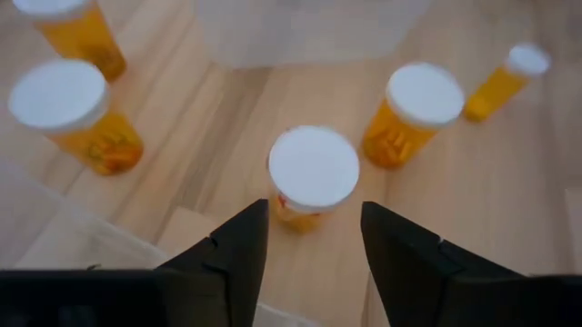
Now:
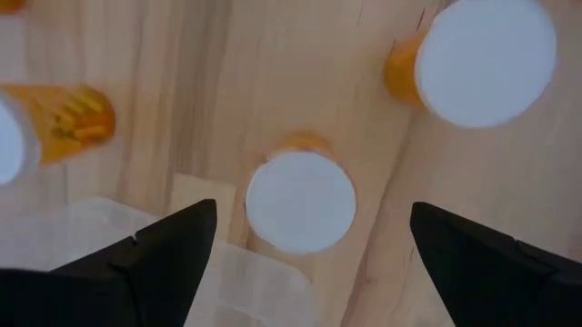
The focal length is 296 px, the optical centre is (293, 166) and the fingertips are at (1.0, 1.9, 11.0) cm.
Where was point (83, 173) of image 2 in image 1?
[87, 193]
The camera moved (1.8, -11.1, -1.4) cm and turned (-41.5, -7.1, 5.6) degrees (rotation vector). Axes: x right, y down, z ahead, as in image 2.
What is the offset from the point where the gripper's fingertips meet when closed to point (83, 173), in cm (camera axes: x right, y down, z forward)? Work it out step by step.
Match in image 1: (87, 193)
Lens distortion: small
Without the rotation = (87, 193) rotated by (41.5, 7.1, -5.6) degrees = (98, -19)
Disparity in y = -19 - 173 = -192 px
Pixels from centre = -19 - 166 = -185 px
Depth = (focal length * move down - pixels from centre * move ahead) / disparity = (296 * (-11.1) - (-185) * (-1.4)) / (-192) = (-3285.6 - 259) / (-192) = -3544.6 / (-192) = 18.5 cm
Right of the camera: about -13.3 cm
Down from the camera: about 0.4 cm
Offset = (right, down, depth) - fingertips = (-13.3, 0.4, 18.5) - (1.0, 1.9, 11.0) = (-14.3, -1.5, 7.5) cm
If I closed now, would that point be between the fingertips? no
